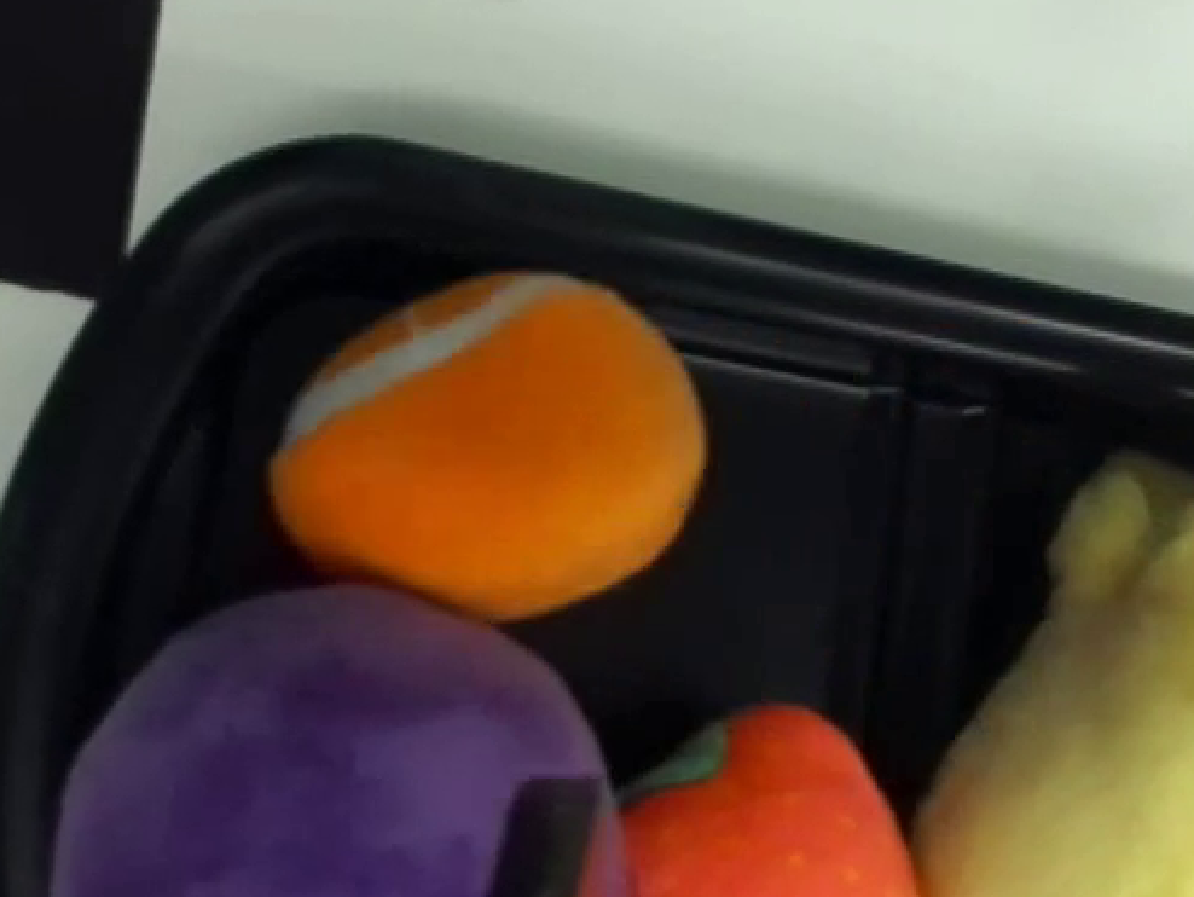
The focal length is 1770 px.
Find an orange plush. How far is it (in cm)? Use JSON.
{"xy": [491, 458], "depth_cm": 22.1}
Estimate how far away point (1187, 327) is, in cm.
27.8
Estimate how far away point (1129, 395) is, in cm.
27.8
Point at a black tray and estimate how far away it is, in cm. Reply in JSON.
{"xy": [866, 303], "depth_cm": 26.3}
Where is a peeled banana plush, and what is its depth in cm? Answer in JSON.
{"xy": [1137, 820], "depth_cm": 23.8}
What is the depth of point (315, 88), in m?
0.263
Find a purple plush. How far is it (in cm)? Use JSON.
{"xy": [315, 796], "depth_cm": 18.8}
